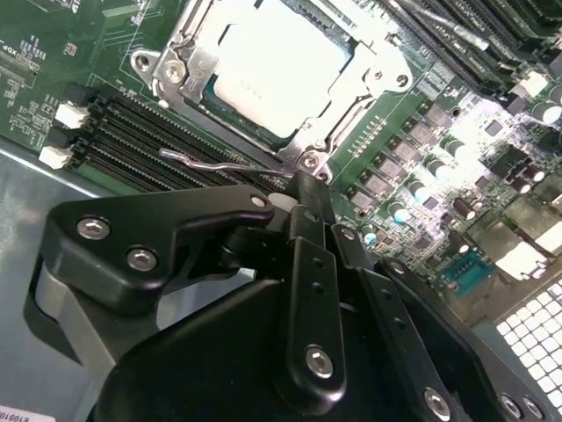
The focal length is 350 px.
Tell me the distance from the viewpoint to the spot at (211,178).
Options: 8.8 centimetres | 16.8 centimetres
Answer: 16.8 centimetres
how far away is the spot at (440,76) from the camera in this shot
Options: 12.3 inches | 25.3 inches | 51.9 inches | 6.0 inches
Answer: 6.0 inches
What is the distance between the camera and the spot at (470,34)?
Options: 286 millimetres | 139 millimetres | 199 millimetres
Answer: 139 millimetres
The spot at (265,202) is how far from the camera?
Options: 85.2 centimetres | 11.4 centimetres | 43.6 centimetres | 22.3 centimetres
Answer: 11.4 centimetres
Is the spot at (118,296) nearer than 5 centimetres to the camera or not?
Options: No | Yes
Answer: No
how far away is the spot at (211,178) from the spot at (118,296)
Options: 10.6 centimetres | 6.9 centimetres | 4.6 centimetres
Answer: 10.6 centimetres
